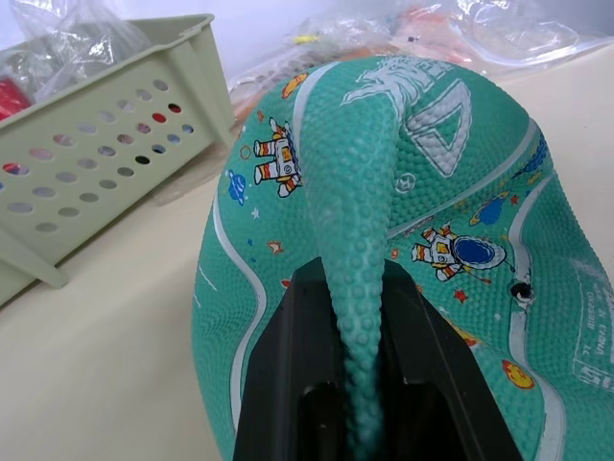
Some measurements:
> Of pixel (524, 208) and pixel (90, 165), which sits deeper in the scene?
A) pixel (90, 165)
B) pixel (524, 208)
A
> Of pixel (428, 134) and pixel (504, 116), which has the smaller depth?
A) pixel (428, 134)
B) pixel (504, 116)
A
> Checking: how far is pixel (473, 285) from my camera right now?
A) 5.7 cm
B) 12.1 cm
B
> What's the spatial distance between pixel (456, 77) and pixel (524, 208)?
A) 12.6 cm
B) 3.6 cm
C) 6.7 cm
C
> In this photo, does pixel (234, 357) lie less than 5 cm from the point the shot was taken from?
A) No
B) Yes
A
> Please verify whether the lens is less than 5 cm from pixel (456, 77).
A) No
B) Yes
A
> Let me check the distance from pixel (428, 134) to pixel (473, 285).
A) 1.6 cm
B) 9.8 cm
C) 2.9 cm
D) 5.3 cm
D
